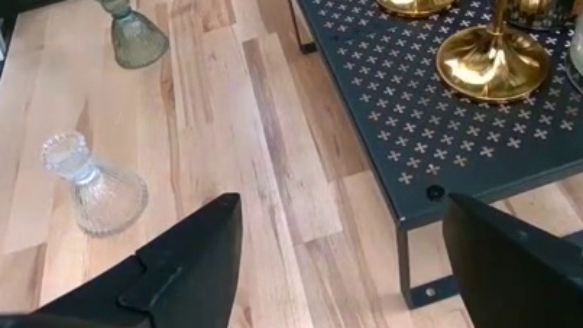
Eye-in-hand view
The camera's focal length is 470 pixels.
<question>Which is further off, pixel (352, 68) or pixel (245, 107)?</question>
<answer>Pixel (245, 107) is the more distant one.</answer>
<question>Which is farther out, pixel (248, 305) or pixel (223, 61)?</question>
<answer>The farther one is pixel (223, 61).</answer>
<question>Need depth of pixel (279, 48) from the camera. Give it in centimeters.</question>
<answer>54.5 cm or so.</answer>
